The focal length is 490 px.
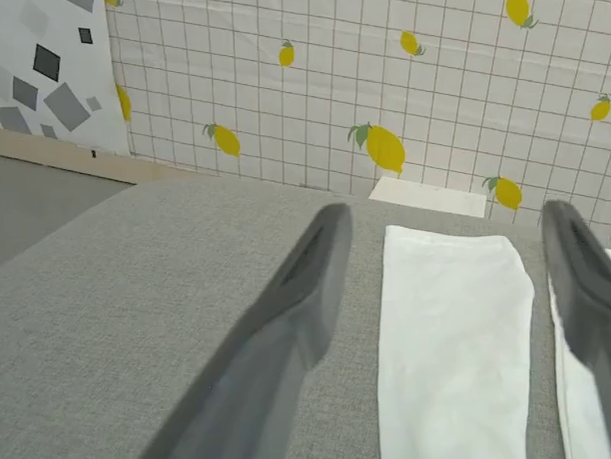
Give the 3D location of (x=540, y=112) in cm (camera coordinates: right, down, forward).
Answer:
(42.8, -21.6, 83.4)

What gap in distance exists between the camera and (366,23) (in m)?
0.88

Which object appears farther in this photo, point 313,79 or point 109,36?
point 109,36

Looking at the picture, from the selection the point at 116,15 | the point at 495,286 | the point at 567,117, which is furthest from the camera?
the point at 116,15

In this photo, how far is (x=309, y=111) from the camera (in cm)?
101.1

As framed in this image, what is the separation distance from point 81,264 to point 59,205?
924mm

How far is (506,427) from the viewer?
24.4 cm

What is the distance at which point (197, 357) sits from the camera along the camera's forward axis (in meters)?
0.30

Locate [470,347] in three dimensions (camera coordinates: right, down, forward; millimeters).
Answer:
(99, 73, 294)

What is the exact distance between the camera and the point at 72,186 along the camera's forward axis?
1298 mm

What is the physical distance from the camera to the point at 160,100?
1131mm

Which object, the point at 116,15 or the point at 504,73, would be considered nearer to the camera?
the point at 504,73

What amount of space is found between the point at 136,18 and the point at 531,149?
0.83 metres

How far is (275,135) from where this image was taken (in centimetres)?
107.2

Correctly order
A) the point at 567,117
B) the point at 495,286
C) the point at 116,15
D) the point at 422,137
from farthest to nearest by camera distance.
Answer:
the point at 116,15 → the point at 422,137 → the point at 567,117 → the point at 495,286

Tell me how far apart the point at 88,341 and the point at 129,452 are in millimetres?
88

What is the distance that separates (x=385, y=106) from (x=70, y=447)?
2.643 ft

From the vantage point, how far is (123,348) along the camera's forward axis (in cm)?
31.6

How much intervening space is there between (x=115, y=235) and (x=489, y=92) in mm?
691

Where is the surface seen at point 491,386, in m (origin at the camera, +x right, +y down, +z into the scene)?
(0.102, 0.088, 0.267)

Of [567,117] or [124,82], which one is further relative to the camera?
[124,82]

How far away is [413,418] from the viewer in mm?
255

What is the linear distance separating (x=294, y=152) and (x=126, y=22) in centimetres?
42.0
